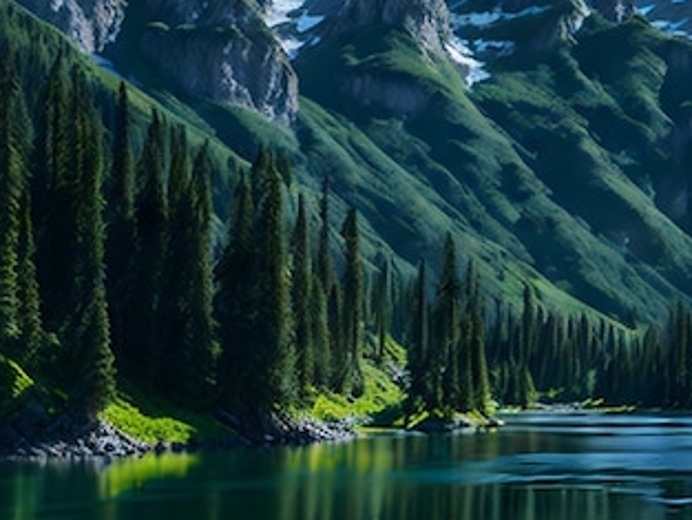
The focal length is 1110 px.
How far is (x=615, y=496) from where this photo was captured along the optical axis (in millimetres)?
70783

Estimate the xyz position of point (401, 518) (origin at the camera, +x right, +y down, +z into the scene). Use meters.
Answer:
(3.04, 14.27, 60.52)

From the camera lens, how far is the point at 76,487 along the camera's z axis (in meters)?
74.5

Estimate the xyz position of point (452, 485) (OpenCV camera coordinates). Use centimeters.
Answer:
(758, 1616, 7840)

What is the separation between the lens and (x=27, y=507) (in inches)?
2504

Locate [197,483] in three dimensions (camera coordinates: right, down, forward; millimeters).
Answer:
(-10304, 15695, 78557)

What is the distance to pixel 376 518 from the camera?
6048 cm

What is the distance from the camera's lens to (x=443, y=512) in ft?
207

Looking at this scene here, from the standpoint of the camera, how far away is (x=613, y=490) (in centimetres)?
7488

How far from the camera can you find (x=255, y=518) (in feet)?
197

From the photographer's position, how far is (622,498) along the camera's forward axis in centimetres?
6946

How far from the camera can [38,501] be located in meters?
66.7
